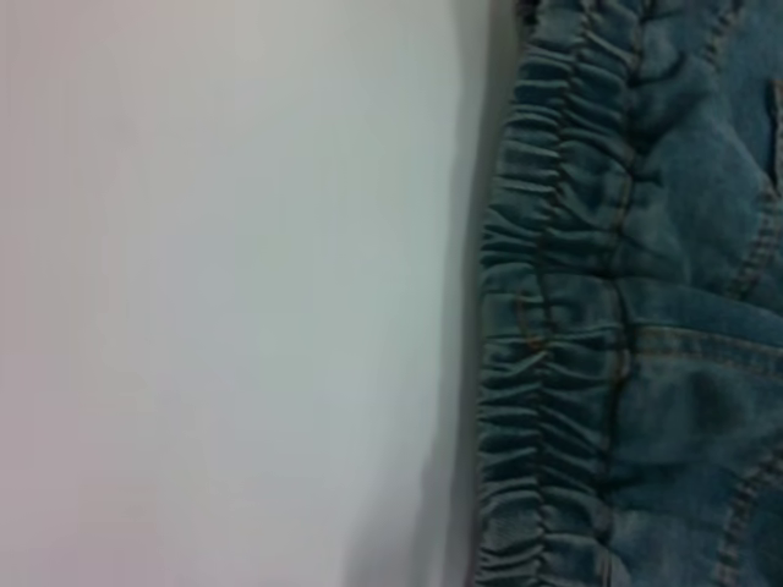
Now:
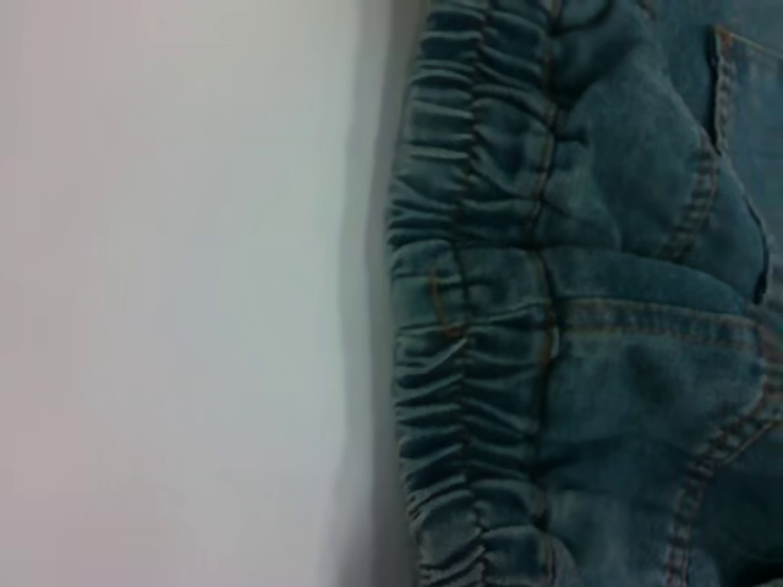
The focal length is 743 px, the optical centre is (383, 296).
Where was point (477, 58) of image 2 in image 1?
[564, 104]
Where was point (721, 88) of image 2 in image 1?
[780, 136]
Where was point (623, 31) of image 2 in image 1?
[693, 84]
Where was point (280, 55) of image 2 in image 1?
[395, 99]
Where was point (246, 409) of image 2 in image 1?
[360, 409]
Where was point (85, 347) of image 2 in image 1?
[231, 346]
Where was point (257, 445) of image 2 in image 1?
[369, 442]
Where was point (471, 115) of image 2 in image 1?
[557, 154]
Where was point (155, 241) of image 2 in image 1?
[290, 257]
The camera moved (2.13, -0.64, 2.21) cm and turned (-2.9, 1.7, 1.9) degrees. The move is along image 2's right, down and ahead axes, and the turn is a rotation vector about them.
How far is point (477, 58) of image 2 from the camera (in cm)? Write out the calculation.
Match in image 1: (564, 104)
Lens distortion: small
Without the rotation = (564, 104) rotated by (2.9, -1.7, -1.9) degrees = (536, 59)
Shift in x = 536 - 477 = 59 px
Pixels from centre = 536 - 383 = 153 px
Depth = (focal length × move right - pixels from centre × move ahead) / shift = (743 × 2.13 - 153 × 2.21) / 59 = (1582.59 - 338.13) / 59 = 1244.46 / 59 = 21.1 cm
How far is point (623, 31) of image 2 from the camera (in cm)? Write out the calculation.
Match in image 1: (693, 84)
Lens distortion: small
Without the rotation = (693, 84) rotated by (2.9, -1.7, -1.9) degrees = (664, 36)
Shift in x = 664 - 623 = 41 px
Pixels from centre = 664 - 383 = 281 px
Depth = (focal length × move right - pixels from centre × move ahead) / shift = (743 × 2.13 - 281 × 2.21) / 41 = (1582.59 - 621.01) / 41 = 961.58 / 41 = 23.5 cm
